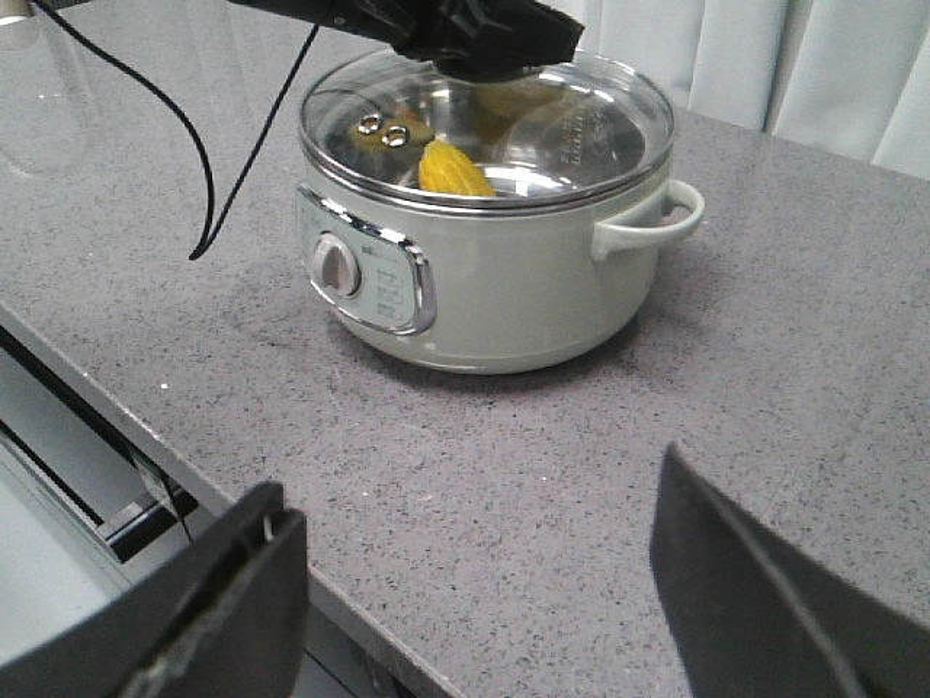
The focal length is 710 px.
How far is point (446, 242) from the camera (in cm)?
38.2
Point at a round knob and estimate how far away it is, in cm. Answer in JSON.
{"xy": [334, 268], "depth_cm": 42.0}
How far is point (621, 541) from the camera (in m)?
0.379
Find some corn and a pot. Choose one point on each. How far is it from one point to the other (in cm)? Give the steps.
Corn: at (446, 170), depth ≈ 49.6 cm
Pot: at (515, 279), depth ≈ 39.7 cm
Difference across the image ≈ 9.2 cm
Depth difference = 49.6 - 39.7 = 9.9 cm
Straight-line distance = √(difference across the image² + depth difference²) = √(9.2² + 9.9²) = 13.5 cm
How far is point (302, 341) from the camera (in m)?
0.501
